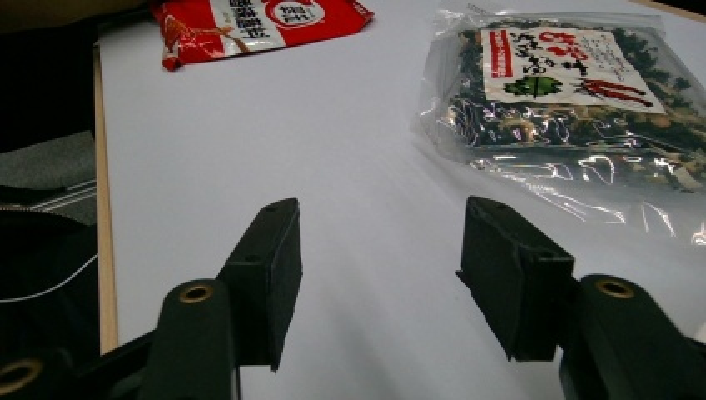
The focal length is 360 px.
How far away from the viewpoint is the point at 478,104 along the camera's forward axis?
22.3 centimetres

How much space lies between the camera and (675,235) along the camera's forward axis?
0.175 metres

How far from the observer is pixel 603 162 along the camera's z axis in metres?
0.186

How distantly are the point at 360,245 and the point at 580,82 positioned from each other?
17.8 centimetres

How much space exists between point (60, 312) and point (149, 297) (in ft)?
0.493

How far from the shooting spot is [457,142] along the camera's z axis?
21.0 centimetres

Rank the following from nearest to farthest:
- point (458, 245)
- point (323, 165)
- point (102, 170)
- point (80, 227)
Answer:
point (458, 245) → point (323, 165) → point (102, 170) → point (80, 227)

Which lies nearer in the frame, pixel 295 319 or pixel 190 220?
pixel 295 319

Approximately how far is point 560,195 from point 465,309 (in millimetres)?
91

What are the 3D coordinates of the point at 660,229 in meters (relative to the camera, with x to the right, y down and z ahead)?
(0.151, 0.014, 0.177)

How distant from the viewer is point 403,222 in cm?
19.3

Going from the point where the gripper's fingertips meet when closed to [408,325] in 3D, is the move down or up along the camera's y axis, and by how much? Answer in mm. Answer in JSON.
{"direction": "down", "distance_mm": 47}

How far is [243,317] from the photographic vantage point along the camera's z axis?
7.0 cm

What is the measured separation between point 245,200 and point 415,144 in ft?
0.368

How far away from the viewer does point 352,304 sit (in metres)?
0.162

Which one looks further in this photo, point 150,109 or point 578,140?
point 150,109

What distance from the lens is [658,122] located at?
19.9 cm

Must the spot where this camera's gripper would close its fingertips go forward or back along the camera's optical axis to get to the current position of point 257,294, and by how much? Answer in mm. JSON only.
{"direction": "back", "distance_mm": 44}

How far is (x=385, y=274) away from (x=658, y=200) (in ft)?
0.450

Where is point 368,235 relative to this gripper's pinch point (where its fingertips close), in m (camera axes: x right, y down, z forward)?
(0.000, 0.012, 0.075)

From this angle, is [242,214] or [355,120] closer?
[242,214]

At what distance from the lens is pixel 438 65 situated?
28.0cm

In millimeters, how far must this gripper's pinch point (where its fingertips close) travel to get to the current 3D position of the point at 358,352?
66

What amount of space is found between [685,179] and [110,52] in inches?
18.60

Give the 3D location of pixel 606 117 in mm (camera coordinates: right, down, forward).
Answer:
(143, -46, 202)

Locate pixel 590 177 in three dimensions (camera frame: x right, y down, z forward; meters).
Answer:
(0.121, -0.011, 0.184)

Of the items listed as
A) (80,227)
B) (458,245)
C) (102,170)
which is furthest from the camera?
(80,227)
